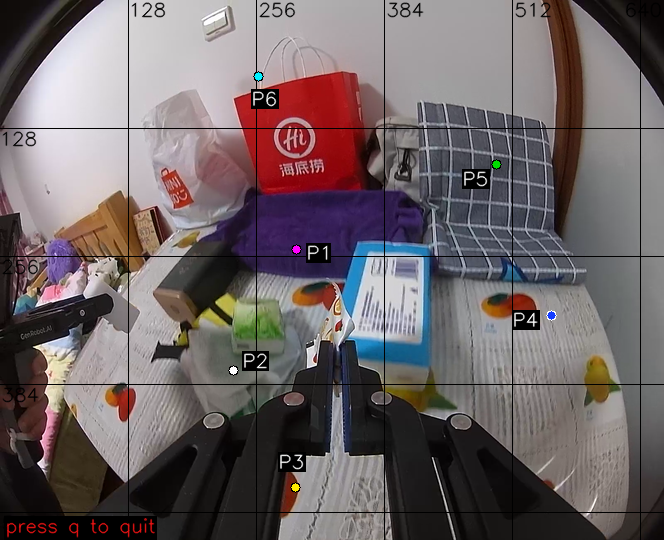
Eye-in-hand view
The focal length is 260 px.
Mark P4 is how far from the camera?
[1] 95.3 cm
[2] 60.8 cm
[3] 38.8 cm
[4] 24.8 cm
[4]
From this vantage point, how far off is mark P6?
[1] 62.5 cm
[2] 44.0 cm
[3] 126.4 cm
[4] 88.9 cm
[2]
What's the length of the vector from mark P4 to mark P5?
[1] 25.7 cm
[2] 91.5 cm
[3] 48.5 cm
[1]
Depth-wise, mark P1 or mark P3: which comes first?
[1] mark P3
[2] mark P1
[1]
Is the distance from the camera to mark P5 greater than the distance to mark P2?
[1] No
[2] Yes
[2]
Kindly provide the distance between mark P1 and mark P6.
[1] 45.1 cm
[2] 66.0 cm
[1]
